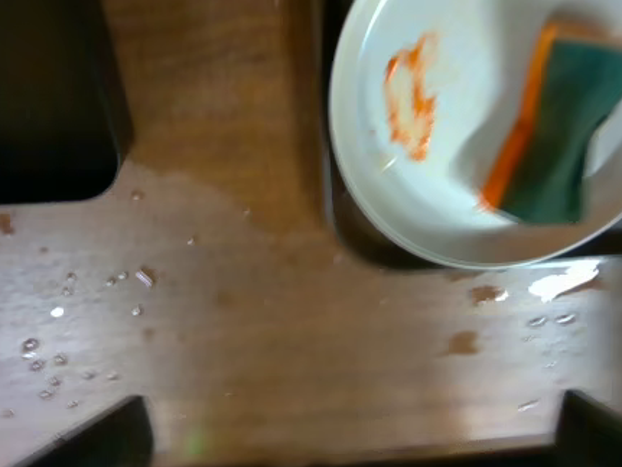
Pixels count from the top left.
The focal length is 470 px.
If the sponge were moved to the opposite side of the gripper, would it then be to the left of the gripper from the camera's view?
yes
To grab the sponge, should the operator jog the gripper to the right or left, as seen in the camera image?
right
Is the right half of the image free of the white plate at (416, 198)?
no
